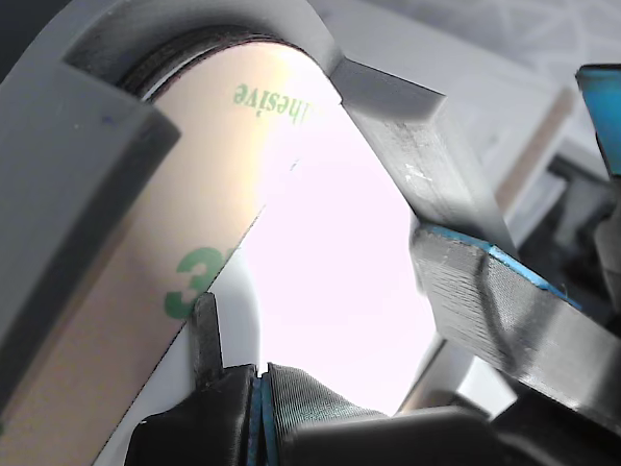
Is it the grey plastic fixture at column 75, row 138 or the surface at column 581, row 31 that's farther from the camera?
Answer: surface at column 581, row 31
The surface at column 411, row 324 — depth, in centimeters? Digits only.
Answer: 17.3
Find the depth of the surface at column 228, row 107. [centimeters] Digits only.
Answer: 9.5
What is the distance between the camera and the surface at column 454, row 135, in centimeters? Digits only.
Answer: 11.8
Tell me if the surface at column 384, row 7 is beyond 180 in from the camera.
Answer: No.
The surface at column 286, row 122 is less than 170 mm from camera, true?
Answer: Yes.
